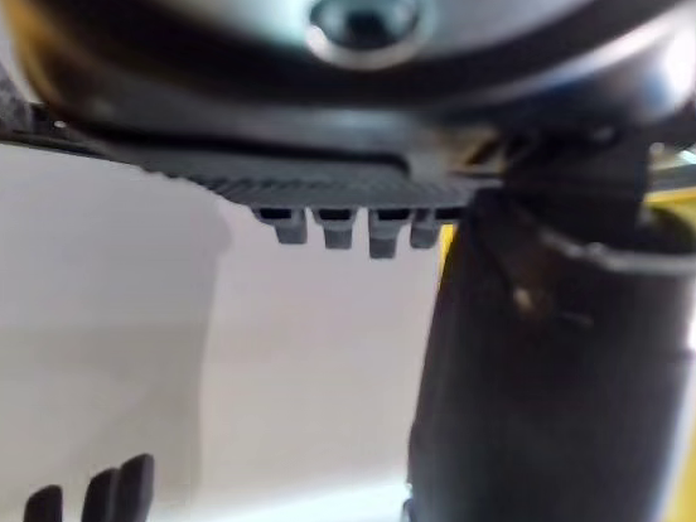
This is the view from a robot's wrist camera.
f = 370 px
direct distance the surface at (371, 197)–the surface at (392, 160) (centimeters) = 1.4
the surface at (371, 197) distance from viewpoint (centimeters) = 7.2
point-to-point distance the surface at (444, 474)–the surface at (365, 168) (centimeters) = 5.2
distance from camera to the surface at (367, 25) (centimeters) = 4.9
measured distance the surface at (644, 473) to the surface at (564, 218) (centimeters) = 3.5
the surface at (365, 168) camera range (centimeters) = 6.1
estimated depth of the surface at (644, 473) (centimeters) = 4.5
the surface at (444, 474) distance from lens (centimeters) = 6.0
